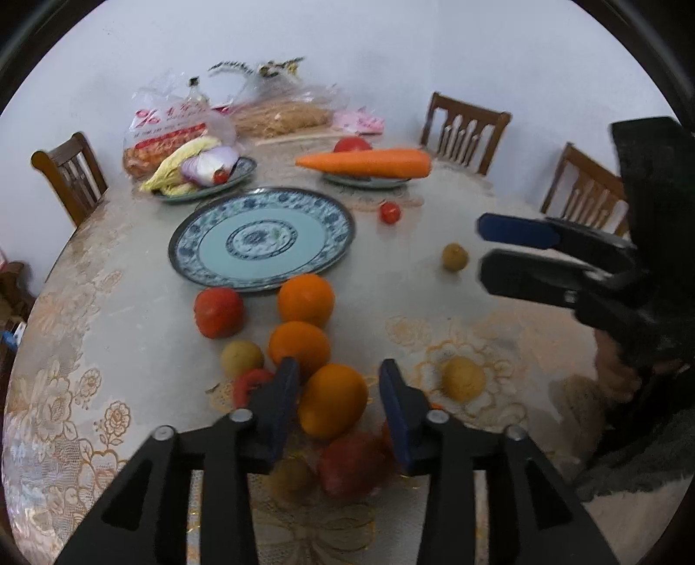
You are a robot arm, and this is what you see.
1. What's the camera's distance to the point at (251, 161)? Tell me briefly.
38.0 cm from the camera.
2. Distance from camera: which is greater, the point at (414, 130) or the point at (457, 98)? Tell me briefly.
The point at (414, 130) is the more distant one.
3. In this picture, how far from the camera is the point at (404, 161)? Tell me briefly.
Estimated at 31.2 cm.
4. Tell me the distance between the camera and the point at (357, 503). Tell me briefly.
Approximately 10.0 cm.
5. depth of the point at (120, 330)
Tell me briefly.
Estimated at 16.0 cm.
